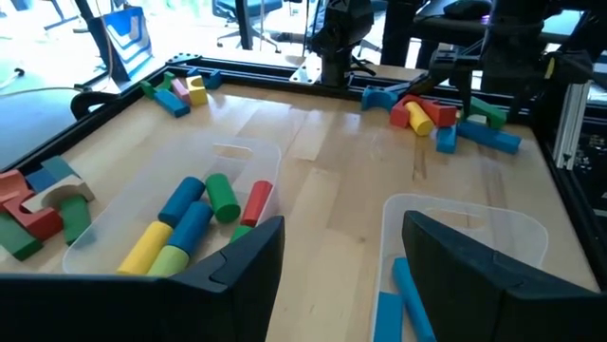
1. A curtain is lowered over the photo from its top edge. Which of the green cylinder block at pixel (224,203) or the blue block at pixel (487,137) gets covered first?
The blue block.
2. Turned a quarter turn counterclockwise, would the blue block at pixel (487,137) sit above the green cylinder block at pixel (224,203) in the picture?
Yes.
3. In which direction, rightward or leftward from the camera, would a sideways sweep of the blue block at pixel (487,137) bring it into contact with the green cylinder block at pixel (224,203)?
Leftward.
